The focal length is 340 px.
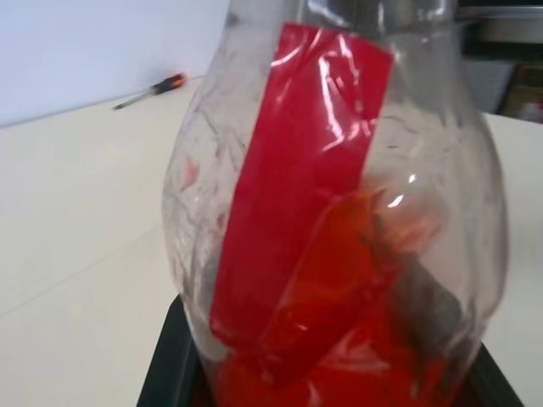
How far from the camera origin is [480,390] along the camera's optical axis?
0.199ft

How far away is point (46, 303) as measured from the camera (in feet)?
0.799

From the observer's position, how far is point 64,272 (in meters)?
0.267

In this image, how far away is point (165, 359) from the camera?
0.061 meters

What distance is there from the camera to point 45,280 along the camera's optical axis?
10.27 inches

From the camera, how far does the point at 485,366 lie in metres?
0.064

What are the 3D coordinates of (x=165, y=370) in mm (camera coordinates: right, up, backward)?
(-19, -29, -59)

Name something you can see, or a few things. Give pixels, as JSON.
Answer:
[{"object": "red label", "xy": [293, 170]}]

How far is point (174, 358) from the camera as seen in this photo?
2.37 inches

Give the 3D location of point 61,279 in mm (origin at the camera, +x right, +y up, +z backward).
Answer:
(-166, -58, -262)

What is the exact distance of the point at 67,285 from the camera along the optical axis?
0.843 feet
